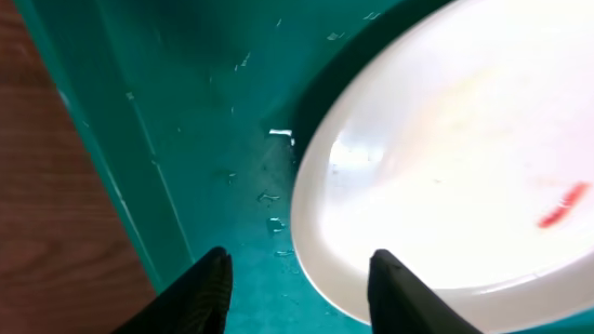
(1) The tray at pixel (179, 107) on the left side of the tool? Yes or no?
Solution: yes
(2) am i left of the white plate at pixel (472, 161)
Yes or no?
Solution: yes
(3) The tray at pixel (179, 107): does the gripper go up or down in its camera picture to point straight at it?
Solution: up
(4) how far ahead of the gripper tips is the tray at pixel (179, 107) along its axis
Solution: 51 millimetres
